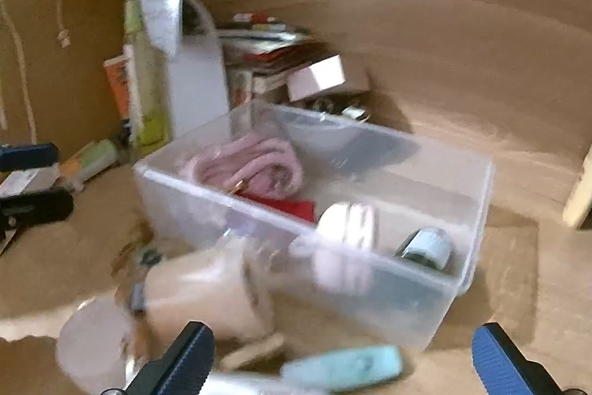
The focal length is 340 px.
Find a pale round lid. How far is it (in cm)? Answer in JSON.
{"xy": [93, 344], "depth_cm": 16.2}
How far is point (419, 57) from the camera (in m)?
0.35
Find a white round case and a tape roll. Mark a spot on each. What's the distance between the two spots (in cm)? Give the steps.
White round case: at (347, 222), depth ≈ 21.2 cm
Tape roll: at (425, 247), depth ≈ 21.4 cm
Gap in the image plane ≈ 5.2 cm
Depth gap = 21.4 − 21.2 = 0.2 cm
Distance = √(gap in the image plane² + depth gap²) = √(5.2² + 0.2²) = 5.2 cm
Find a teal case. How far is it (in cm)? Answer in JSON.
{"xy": [347, 369], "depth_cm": 18.8}
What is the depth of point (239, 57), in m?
0.32
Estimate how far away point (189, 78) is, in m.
0.35
